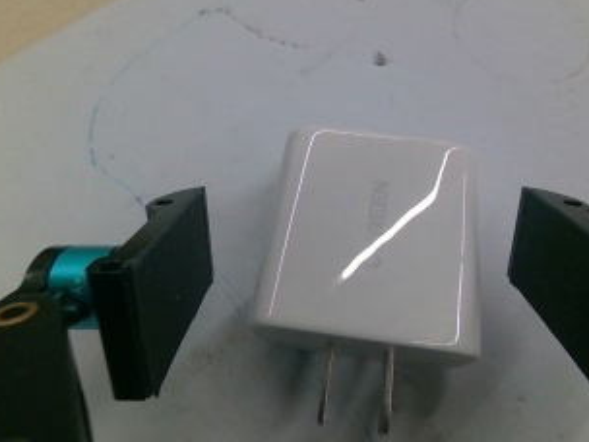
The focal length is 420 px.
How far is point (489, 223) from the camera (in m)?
0.120
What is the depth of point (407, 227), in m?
0.090
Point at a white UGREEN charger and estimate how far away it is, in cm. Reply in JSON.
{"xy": [367, 293], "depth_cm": 8.4}
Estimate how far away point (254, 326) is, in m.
0.086
